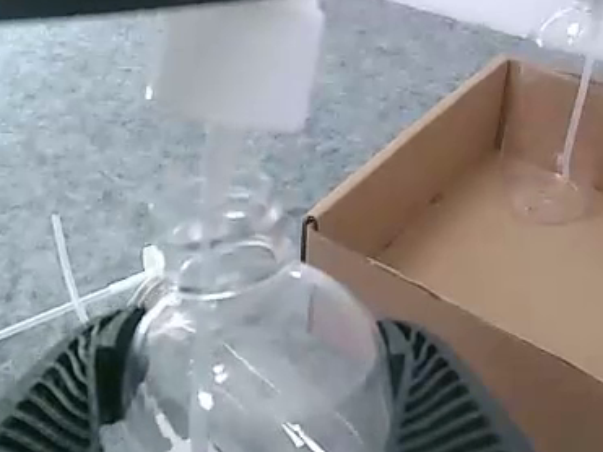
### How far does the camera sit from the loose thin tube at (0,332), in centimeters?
28.8 centimeters

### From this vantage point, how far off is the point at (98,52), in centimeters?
44.1 centimeters

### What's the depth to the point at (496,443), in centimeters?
8.8 centimeters

